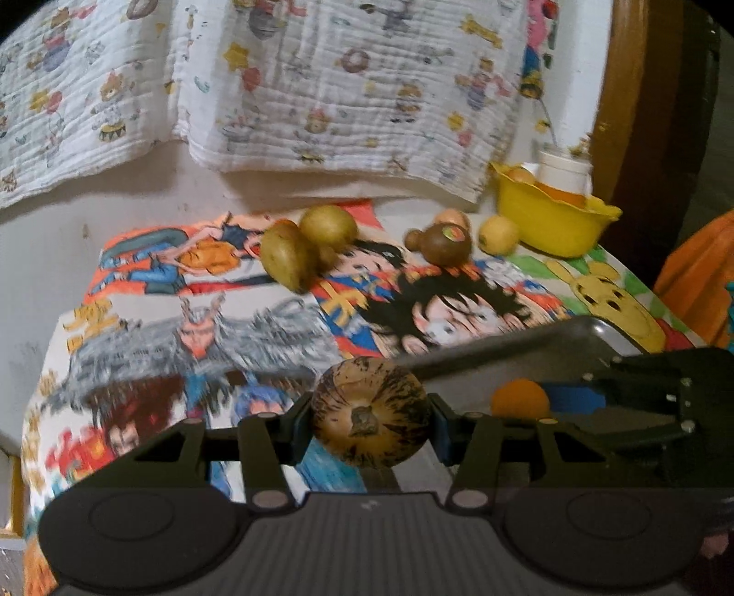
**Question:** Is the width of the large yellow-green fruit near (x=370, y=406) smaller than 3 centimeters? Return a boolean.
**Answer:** False

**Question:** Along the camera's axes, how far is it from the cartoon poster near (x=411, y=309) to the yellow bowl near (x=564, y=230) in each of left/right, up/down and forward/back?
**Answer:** 23.3 centimeters to the right, 11.4 centimeters up, 9.3 centimeters forward.

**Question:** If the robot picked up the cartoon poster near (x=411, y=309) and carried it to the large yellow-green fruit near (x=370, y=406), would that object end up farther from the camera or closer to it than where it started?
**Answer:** Closer.

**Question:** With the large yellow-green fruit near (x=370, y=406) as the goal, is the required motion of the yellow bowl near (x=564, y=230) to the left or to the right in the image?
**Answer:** Left.

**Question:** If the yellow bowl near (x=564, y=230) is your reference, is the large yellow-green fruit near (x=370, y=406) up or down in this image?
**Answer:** Down.

